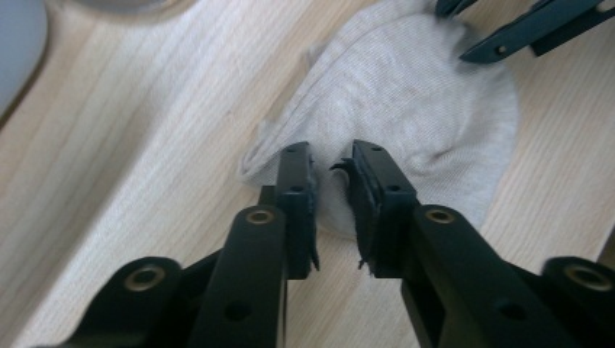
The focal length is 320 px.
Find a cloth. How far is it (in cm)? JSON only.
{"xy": [389, 92], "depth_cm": 10.1}
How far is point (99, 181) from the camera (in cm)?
11.4
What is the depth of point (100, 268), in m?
0.11
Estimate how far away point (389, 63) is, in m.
0.10
